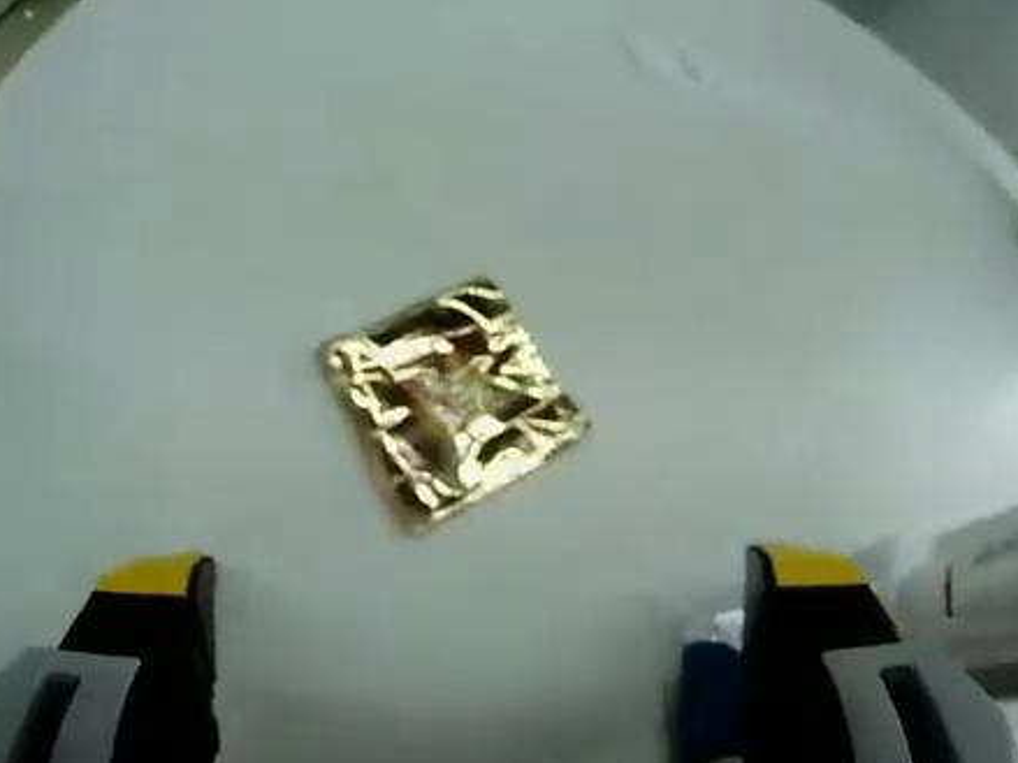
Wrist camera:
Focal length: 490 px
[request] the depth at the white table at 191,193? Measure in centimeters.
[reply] about 17cm
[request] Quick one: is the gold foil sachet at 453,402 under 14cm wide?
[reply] yes
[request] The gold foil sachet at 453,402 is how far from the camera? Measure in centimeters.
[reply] about 15cm
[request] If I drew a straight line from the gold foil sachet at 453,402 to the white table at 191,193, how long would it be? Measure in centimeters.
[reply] about 13cm
